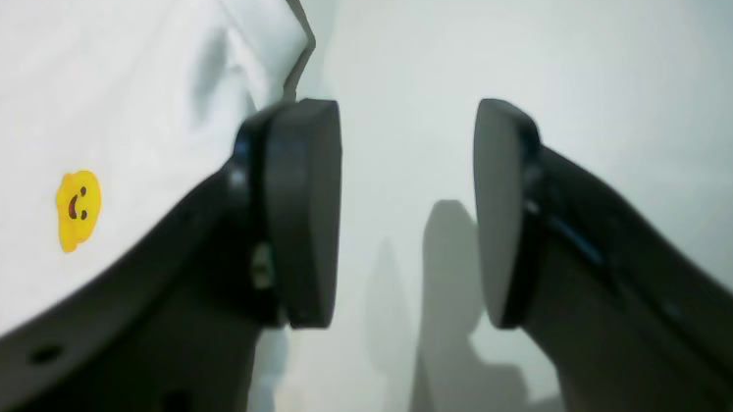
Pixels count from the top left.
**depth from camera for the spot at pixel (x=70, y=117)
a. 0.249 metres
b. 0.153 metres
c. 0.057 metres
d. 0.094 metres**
a

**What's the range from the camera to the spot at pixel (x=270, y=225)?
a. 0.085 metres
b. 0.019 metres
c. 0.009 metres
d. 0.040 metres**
a

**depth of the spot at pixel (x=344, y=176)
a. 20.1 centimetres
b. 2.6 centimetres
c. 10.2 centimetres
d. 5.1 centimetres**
a

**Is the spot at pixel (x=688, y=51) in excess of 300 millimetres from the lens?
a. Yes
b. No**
b

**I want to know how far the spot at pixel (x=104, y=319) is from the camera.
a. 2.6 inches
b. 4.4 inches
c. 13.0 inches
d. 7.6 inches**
a

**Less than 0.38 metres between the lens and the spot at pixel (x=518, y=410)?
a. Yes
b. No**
a

